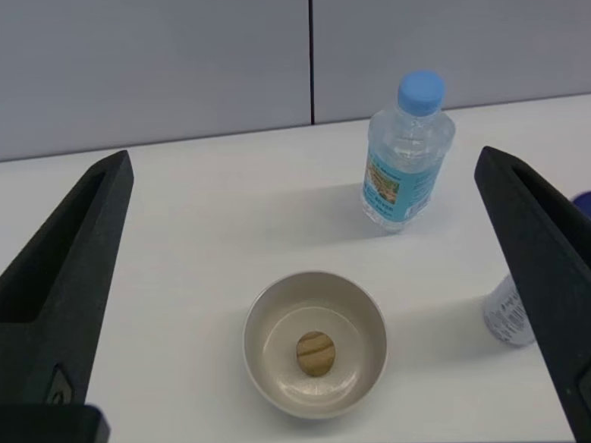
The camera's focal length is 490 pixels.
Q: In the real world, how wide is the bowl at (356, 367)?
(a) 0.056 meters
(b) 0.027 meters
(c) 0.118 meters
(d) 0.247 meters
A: c
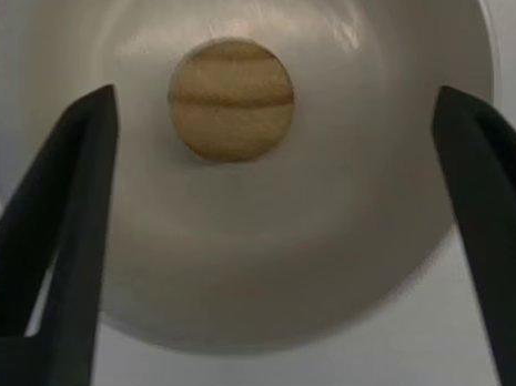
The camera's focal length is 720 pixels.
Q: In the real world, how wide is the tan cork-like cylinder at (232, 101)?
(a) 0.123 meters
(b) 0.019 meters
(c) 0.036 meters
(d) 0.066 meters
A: c
